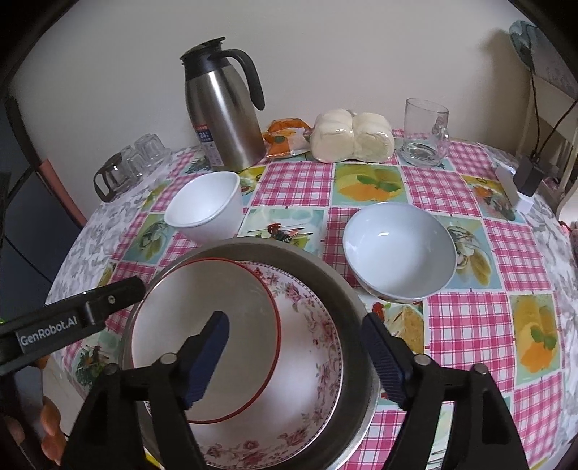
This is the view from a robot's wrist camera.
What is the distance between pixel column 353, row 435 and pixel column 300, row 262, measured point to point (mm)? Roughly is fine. Approx. 144 millimeters
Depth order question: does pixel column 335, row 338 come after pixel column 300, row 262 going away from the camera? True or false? False
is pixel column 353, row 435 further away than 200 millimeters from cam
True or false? False
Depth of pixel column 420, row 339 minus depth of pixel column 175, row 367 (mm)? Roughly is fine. Approx. 116 millimeters
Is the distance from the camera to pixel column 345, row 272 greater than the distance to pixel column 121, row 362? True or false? True
